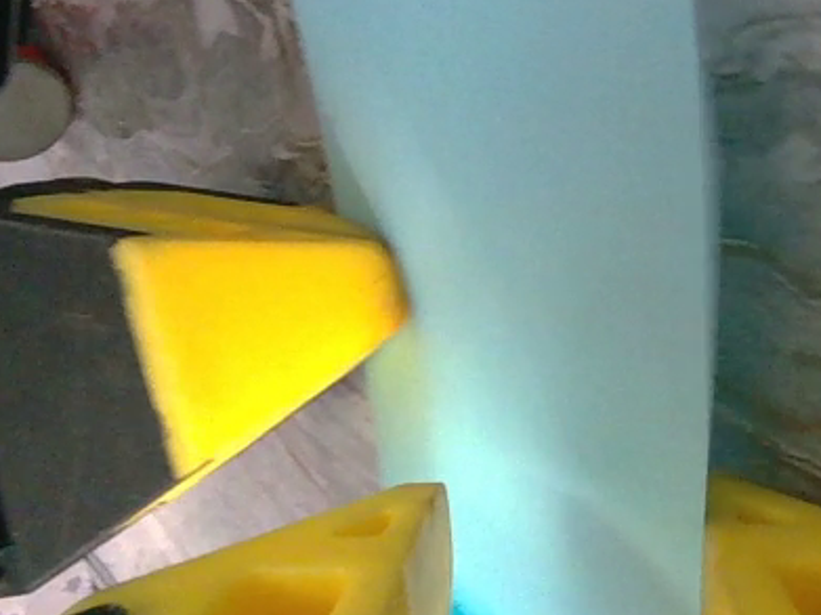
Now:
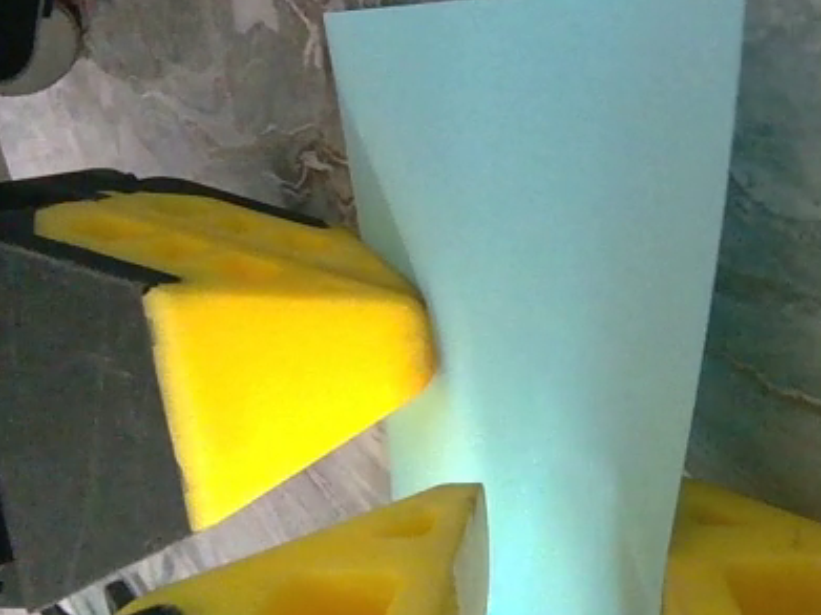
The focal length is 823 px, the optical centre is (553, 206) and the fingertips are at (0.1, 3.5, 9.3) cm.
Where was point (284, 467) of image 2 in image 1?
[266, 413]
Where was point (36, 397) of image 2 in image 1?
[21, 368]
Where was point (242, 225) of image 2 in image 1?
[214, 206]
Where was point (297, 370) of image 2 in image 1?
[265, 316]
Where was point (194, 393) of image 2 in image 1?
[167, 340]
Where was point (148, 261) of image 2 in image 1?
[116, 224]
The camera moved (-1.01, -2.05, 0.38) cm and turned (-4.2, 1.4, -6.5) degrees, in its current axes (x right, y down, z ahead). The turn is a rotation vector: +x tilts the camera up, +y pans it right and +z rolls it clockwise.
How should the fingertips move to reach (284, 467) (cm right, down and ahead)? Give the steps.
In image 1: (266, 413)
Lens distortion: small
Corrected for the turn = (266, 413) rotated by (4.2, -1.4, 6.5) degrees = (229, 317)
Shift in y = 317 − 467 = -150 px
Pixels from centre = 317 − 206 = 111 px
Depth = (focal length × move down − pixels from centre × move ahead) / shift = (823 × (-2.05) − 111 × 0.38) / (-150) = (-1687.15 − 42.18) / (-150) = -1729.33 / (-150) = 11.5 cm
Right of the camera = (x − centre x) × depth / focal length = (284 − 553) × 11.5 / 823 = -3.8 cm
Down from the camera = (y − centre y) × depth / focal length = (467 − 206) × 11.5 / 823 = 3.6 cm
Offset = (right, down, depth) − fingertips = (-3.8, 3.6, 11.5) − (0.1, 3.5, 9.3) = (-3.9, 0.1, 2.2) cm
Is that point where the fingertips would close? no
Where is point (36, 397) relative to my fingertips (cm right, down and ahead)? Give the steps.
In image 1: (21, 368)
Lens distortion: small
Corrected for the turn = (21, 368) rotated by (4.2, -1.4, 6.5) degrees = (-15, 246)
Shift in y = 246 − 397 = -151 px
Pixels from centre = 246 − 206 = 40 px
Depth = (focal length × move down − pixels from centre × move ahead) / shift = (823 × (-2.05) − 40 × 0.38) / (-151) = (-1687.15 − 15.2) / (-151) = -1702.35 / (-151) = 11.3 cm
Right of the camera = (x − centre x) × depth / focal length = (36 − 553) × 11.3 / 823 = -7.1 cm
Down from the camera = (y − centre y) × depth / focal length = (397 − 206) × 11.3 / 823 = 2.6 cm
Offset = (right, down, depth) − fingertips = (-7.1, 2.6, 11.3) − (0.1, 3.5, 9.3) = (-7.2, -0.9, 2.0) cm
Is that point where the fingertips would close? no
